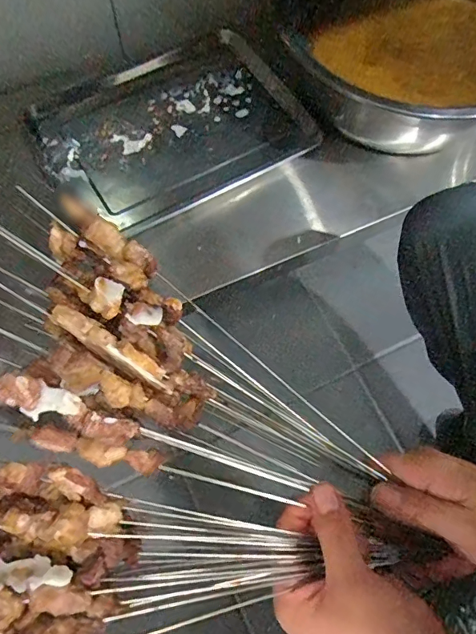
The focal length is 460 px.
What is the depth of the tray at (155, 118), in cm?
72.9
